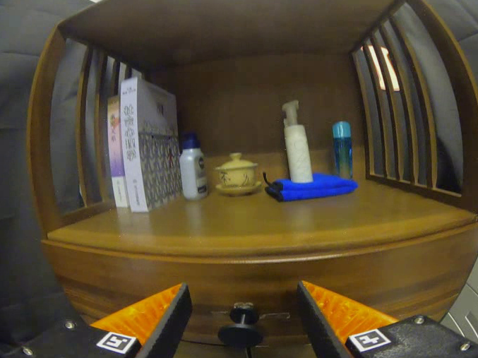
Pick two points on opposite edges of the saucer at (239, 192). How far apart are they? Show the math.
Actual size ≈ 7.1 cm
Edges: (218, 190), (257, 187)
Apparent size = √((257 - 218)² + (190 - 187)²) = 39 px
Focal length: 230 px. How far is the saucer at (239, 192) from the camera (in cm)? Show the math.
Depth = focal length · actual size / apparent size = 230 · 7.1 / 39 = 41.9 cm
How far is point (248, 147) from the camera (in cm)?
51.4
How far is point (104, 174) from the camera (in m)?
0.365
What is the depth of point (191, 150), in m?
0.396
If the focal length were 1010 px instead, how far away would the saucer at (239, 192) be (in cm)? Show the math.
Depth = focal length · actual size / apparent size = 1010 · 7.1 / 39 = 183.9 cm
